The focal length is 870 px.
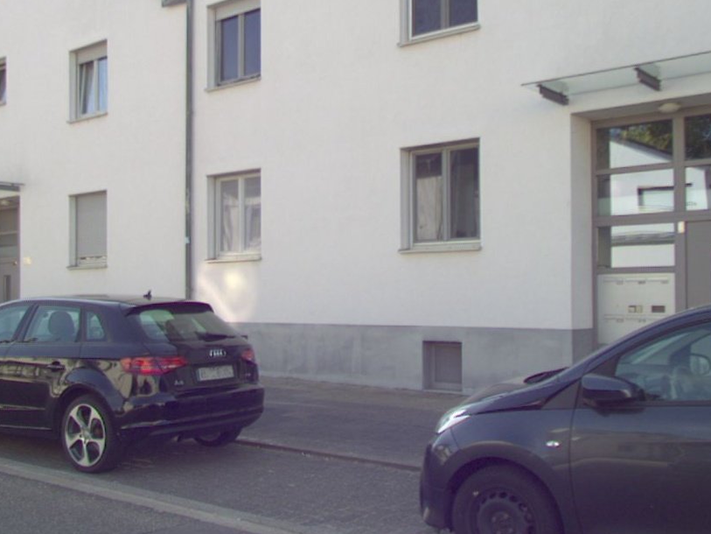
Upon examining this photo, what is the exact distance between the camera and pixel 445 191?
38.0 ft

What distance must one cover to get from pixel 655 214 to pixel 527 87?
6.81 feet

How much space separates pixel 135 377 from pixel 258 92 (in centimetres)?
759

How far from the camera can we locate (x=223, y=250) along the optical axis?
1403cm

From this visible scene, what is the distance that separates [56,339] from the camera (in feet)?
24.9

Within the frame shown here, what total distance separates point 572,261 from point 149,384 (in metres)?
5.61

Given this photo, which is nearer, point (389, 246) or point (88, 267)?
point (389, 246)

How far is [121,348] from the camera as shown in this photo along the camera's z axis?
6731 millimetres

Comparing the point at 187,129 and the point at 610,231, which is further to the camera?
the point at 187,129

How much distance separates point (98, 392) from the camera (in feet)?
22.0

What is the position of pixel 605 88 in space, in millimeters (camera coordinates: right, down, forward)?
(2813, -1962, 10218)

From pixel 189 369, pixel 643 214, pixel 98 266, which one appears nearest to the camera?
pixel 189 369

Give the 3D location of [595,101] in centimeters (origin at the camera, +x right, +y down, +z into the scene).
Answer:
(271, -184, 1031)

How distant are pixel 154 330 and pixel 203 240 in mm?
7265

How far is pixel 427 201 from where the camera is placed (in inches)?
500

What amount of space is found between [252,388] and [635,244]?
22.0 feet

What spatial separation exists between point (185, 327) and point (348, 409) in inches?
118

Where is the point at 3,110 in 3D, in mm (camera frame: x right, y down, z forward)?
(-7421, -3201, 17805)

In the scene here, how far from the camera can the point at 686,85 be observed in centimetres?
969

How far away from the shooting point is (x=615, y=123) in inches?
430

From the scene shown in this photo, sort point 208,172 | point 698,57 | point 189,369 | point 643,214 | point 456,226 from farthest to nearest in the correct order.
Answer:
point 208,172
point 456,226
point 643,214
point 698,57
point 189,369

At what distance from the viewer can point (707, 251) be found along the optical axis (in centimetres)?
1015

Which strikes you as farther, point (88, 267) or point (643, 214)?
point (88, 267)
